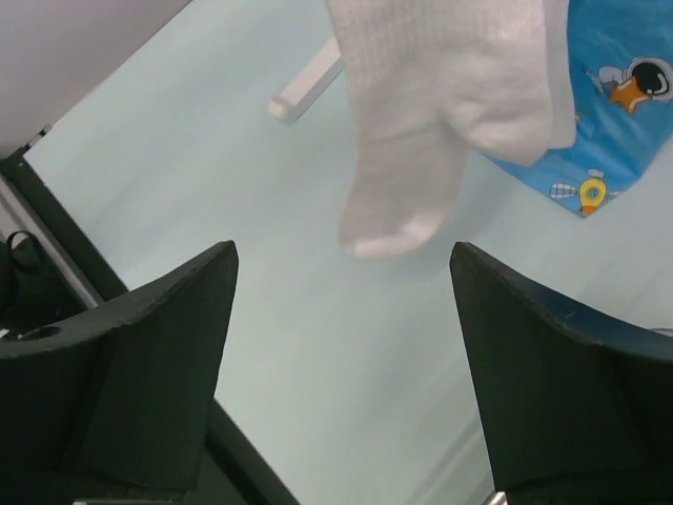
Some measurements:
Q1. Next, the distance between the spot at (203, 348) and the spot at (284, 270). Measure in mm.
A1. 358 millimeters.

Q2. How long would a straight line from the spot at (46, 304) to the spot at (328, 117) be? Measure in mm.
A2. 414 millimeters.

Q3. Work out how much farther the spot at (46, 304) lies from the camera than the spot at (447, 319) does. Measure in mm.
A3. 75 millimeters.

